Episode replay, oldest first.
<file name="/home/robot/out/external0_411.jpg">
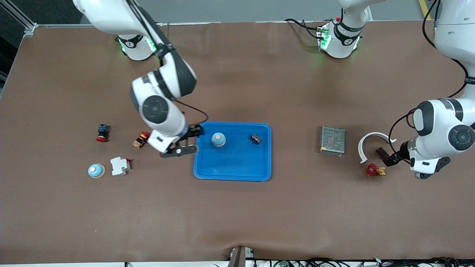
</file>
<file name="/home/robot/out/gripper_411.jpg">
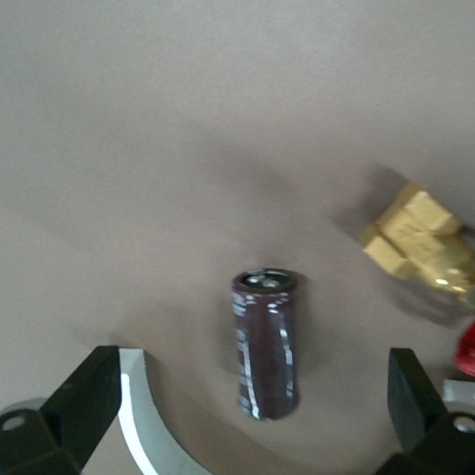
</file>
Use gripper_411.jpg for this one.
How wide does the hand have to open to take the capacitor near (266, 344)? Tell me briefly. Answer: 2.6 centimetres wide.
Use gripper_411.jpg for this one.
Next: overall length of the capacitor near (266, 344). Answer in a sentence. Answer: It measures roughly 6.6 centimetres.
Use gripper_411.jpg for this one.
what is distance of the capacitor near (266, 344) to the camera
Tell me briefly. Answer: Somewhere near 19.6 centimetres.
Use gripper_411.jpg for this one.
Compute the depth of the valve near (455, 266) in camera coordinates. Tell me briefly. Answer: Roughly 17.9 centimetres.
